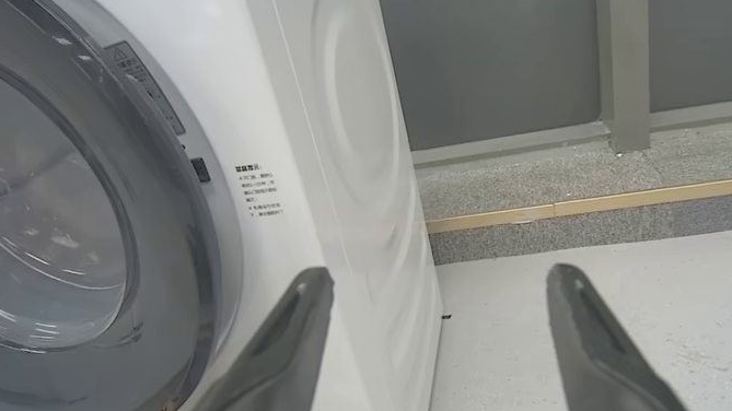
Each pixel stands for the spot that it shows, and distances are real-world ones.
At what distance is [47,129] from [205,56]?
0.17 m

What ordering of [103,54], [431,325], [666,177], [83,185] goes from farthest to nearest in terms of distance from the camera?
1. [666,177]
2. [431,325]
3. [83,185]
4. [103,54]

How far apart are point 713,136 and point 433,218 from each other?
740 mm

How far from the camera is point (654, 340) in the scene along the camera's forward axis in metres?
0.85

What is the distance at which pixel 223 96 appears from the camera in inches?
18.39

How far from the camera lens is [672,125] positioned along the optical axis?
1.36 meters

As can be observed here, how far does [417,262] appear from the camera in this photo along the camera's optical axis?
849 millimetres

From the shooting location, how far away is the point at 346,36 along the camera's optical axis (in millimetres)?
661

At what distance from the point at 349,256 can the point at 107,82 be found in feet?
0.86

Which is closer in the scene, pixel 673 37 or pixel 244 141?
pixel 244 141

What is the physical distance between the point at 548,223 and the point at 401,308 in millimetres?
581

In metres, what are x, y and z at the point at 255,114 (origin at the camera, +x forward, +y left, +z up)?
(0.467, 0.088, 0.074)

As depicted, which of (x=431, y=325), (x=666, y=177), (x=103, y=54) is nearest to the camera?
(x=103, y=54)

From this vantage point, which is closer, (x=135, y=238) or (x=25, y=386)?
(x=135, y=238)

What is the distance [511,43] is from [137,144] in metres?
1.14

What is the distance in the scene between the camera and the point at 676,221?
3.617 feet

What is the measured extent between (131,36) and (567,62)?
1.16 meters

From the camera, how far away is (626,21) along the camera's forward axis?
121.6 centimetres

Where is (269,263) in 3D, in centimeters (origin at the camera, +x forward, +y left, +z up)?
(52.2, 8.8, -5.5)

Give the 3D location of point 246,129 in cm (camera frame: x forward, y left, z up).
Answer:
(47.4, 9.7, 6.3)

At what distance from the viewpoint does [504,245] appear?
3.961 ft

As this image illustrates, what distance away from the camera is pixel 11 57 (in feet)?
1.45

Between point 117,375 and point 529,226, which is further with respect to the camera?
point 529,226
